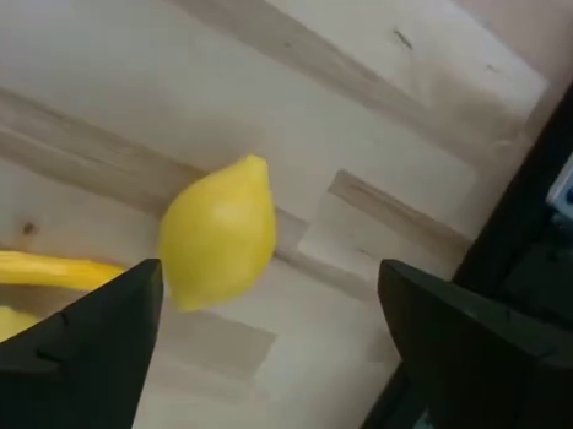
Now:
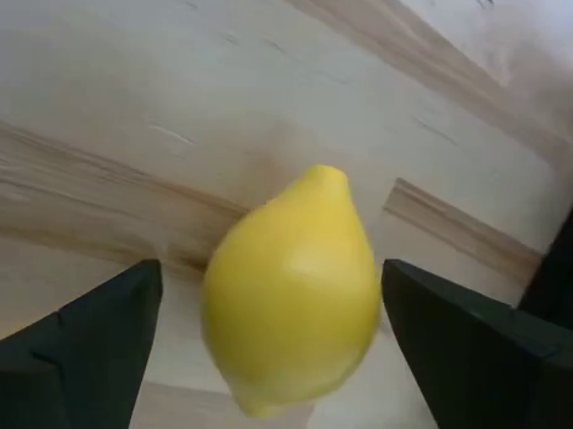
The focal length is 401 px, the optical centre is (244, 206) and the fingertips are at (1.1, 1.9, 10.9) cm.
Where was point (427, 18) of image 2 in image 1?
[360, 59]
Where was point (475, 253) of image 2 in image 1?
[410, 233]
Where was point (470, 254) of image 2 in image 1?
[406, 234]
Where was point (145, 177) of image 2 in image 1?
[160, 156]
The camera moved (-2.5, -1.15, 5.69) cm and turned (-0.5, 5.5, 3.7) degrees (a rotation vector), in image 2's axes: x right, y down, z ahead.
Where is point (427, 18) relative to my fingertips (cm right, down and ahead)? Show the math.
Match in image 1: (360, 59)
Lens distortion: small
Without the rotation = (360, 59) rotated by (0.5, -5.5, -3.7) degrees = (310, 52)
Parallax in x = 310 - 427 = -117 px
Pixels from centre = 310 - 244 = 66 px
Depth = (focal length × move right - pixels from centre × move ahead) / parallax = (401 × (-2.5) - 66 × 5.69) / (-117) = (-1002.5 - 375.54) / (-117) = -1378.04 / (-117) = 11.8 cm
Right of the camera = (x - centre x) × depth / focal length = (427 - 244) × 11.8 / 401 = 5.4 cm
Down from the camera = (y - centre y) × depth / focal length = (18 - 206) × 11.8 / 401 = -5.5 cm
Offset = (right, down, depth) - fingertips = (5.4, -5.5, 11.8) - (1.1, 1.9, 10.9) = (4.3, -7.4, 0.9) cm
Would the fingertips close on that exact spot? no
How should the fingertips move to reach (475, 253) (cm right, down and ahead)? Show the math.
Match in image 1: (410, 233)
Lens distortion: small
Without the rotation = (410, 233) rotated by (0.5, -5.5, -3.7) degrees = (368, 219)
Parallax in x = 368 - 475 = -107 px
Pixels from centre = 368 - 244 = 124 px
Depth = (focal length × move right - pixels from centre × move ahead) / parallax = (401 × (-2.5) - 124 × 5.69) / (-107) = (-1002.5 - 705.56) / (-107) = -1708.06 / (-107) = 16.0 cm
Right of the camera = (x - centre x) × depth / focal length = (475 - 244) × 16.0 / 401 = 9.2 cm
Down from the camera = (y - centre y) × depth / focal length = (253 - 206) × 16.0 / 401 = 1.9 cm
Offset = (right, down, depth) - fingertips = (9.2, 1.9, 16.0) - (1.1, 1.9, 10.9) = (8.1, 0.0, 5.1) cm
Would the fingertips close on that exact spot? no
